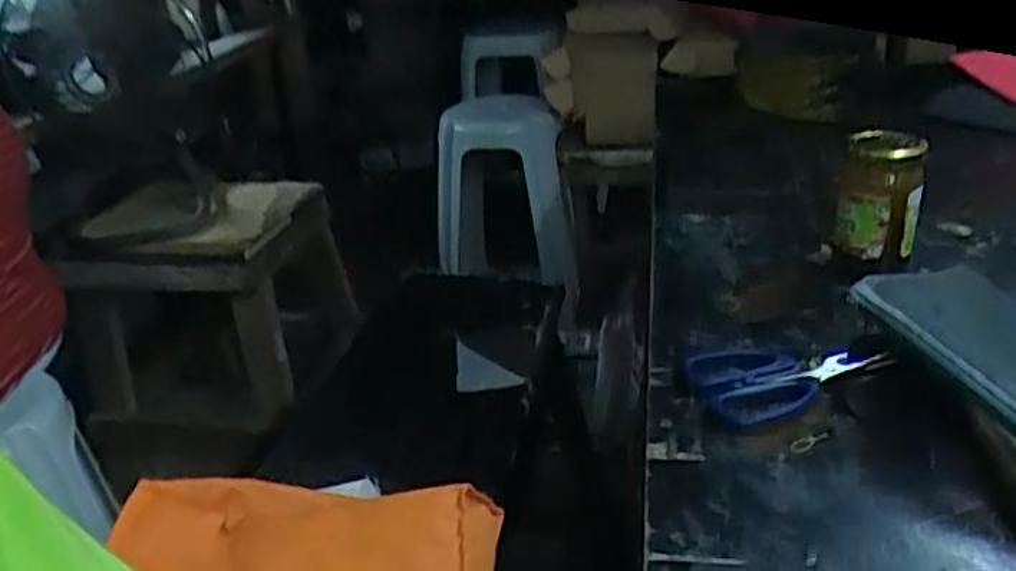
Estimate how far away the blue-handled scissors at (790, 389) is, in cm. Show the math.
Edge pixels: (707, 410), (895, 360)
True span across the line of sight ≈ 13.1 cm
Span in the image = √((895 - 707)² + (410 - 360)²) = 195 px
Focal length ≈ 830 px
Distance from the camera = focal length × true span / span in the image = 830 × 13.1 / 195 = 55.8 cm
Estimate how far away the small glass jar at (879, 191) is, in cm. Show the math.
Edge pixels: (888, 129), (869, 273)
True span across the line of sight ≈ 11.3 cm
Span in the image = √((888 - 869)² + (273 - 129)²) = 145 px
Distance from the camera = focal length × true span / span in the image = 830 × 11.3 / 145 = 64.7 cm
